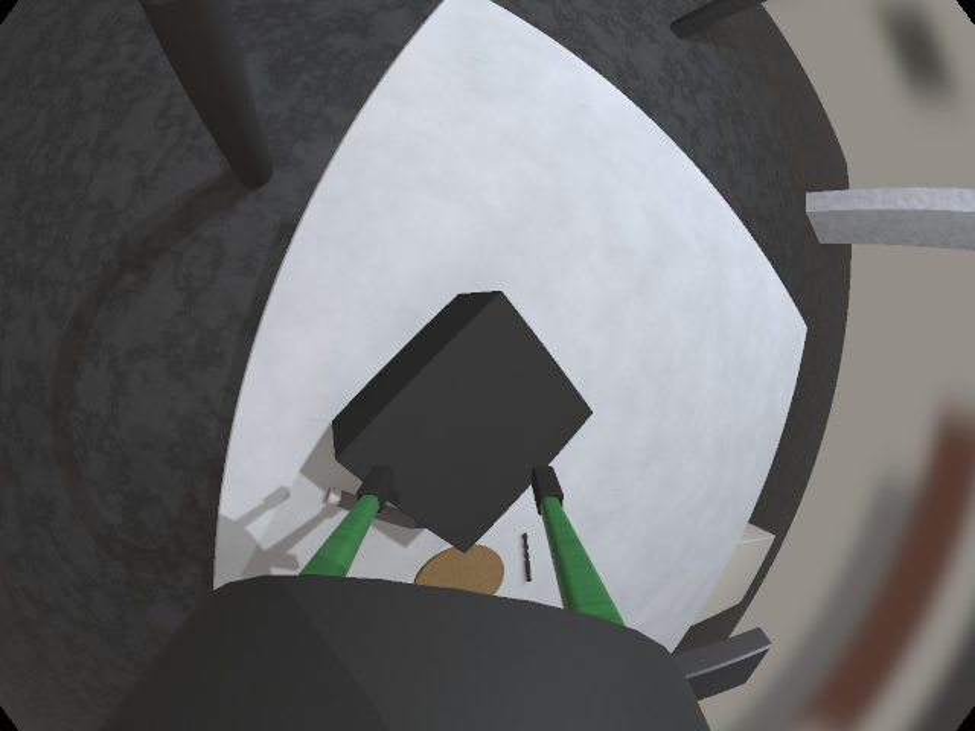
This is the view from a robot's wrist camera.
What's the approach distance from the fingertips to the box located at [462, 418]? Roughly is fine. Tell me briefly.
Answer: 9 centimeters ahead.
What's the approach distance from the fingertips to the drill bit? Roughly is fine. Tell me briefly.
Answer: 20 centimeters ahead.
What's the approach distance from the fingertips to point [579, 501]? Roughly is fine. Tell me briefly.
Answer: 23 centimeters ahead.
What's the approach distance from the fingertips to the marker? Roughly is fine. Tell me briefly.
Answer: 13 centimeters ahead.
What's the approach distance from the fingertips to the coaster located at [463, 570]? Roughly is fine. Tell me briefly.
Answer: 17 centimeters ahead.
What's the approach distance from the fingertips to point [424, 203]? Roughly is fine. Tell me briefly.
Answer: 17 centimeters ahead.
